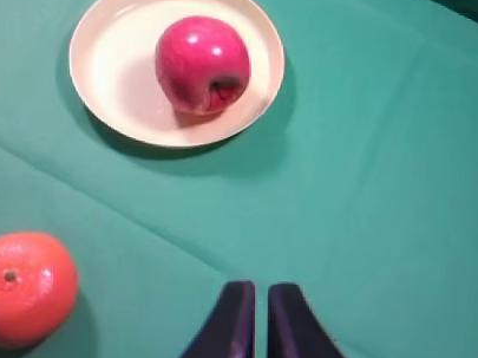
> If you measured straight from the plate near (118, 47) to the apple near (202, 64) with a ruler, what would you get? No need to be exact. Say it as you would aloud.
thirteen centimetres
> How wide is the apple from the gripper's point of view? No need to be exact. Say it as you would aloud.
seven centimetres
